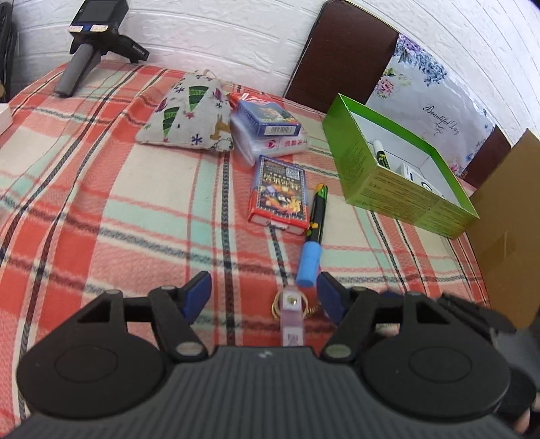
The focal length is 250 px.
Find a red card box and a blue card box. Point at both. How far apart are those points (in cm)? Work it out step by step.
Red card box: at (279, 196), depth ≈ 25.2 cm
Blue card box: at (268, 117), depth ≈ 27.6 cm
Difference across the image ≈ 9.6 cm
Depth difference = 27.6 − 25.2 = 2.4 cm
Distance = √(difference across the image² + depth difference²) = √(9.6² + 2.4²) = 9.9 cm
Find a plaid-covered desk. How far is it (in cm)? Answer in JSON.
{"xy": [101, 189], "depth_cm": 19.6}
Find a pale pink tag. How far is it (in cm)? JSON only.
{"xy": [290, 319], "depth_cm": 17.9}
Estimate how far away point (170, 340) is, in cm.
6.3
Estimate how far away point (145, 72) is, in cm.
36.6
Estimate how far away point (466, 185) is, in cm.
63.9
